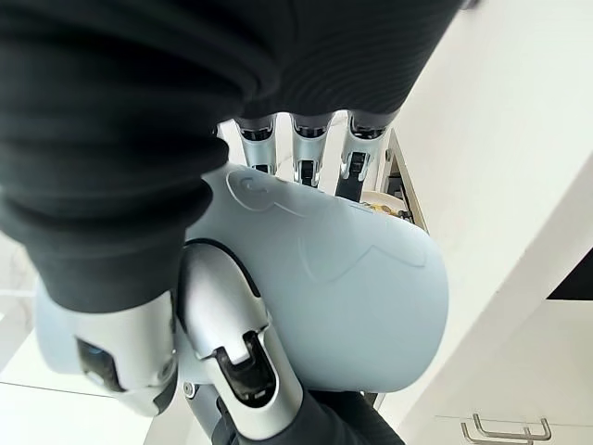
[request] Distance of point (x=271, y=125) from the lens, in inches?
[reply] Along the camera's viewing axis, point (x=271, y=125) is 5.5 inches out.
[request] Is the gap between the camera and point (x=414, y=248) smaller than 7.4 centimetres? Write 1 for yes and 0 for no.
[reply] 0
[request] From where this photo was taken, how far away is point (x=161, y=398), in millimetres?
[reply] The depth of point (x=161, y=398) is 87 millimetres.
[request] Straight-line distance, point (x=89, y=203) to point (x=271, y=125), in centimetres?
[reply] Measured point to point, point (x=89, y=203) and point (x=271, y=125) are 10.6 centimetres apart.
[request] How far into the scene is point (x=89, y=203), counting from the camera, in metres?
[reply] Point (x=89, y=203) lies at roughly 0.049 metres from the camera.
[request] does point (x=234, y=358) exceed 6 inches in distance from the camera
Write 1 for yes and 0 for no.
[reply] 0
